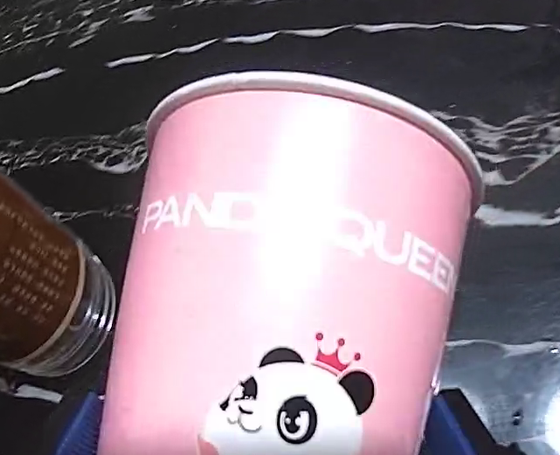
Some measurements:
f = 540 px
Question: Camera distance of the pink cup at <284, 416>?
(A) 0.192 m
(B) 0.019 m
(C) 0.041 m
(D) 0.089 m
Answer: (D) 0.089 m

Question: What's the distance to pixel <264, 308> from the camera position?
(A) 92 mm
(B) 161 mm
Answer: (A) 92 mm

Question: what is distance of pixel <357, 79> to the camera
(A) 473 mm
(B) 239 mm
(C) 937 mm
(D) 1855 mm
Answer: (B) 239 mm

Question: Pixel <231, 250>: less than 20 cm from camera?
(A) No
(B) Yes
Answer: (B) Yes

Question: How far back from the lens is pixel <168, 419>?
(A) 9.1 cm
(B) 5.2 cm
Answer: (A) 9.1 cm

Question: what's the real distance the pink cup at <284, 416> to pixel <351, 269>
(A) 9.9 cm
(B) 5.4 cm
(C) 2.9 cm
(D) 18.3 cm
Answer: (C) 2.9 cm

